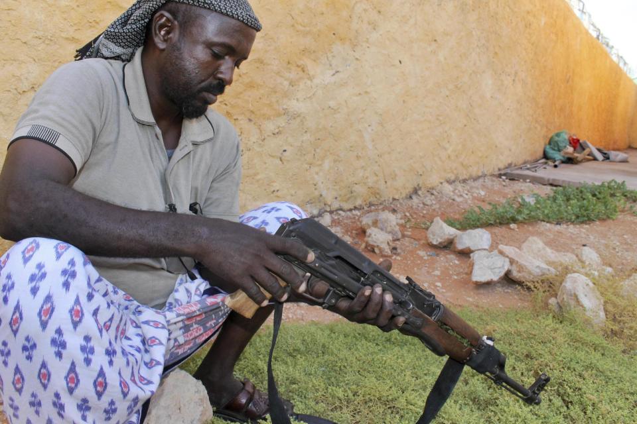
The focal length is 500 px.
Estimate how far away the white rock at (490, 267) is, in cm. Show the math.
Endpoints: (471, 267), (509, 267)
True size ≈ 27.2 cm
Apparent size = 509 - 471 = 38 px
Depth = focal length × true size / apparent size = 500 × 27.2 / 38 = 357.9 cm
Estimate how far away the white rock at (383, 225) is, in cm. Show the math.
Endpoints: (360, 220), (401, 232)
True size ≈ 37.2 cm
Apparent size = √((401 - 360)² + (232 - 220)²) = 43 px
Depth = focal length × true size / apparent size = 500 × 37.2 / 43 = 432.6 cm
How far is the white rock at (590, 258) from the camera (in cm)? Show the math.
Endpoints: (579, 247), (600, 268)
True size ≈ 23.5 cm
Apparent size = √((600 - 579)² + (268 - 247)²) = 30 px
Depth = focal length × true size / apparent size = 500 × 23.5 / 30 = 391.7 cm
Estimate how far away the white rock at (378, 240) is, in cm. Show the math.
Endpoints: (378, 228), (378, 254)
True size ≈ 21.4 cm
Apparent size = 254 - 228 = 26 px
Depth = focal length × true size / apparent size = 500 × 21.4 / 26 = 411.5 cm
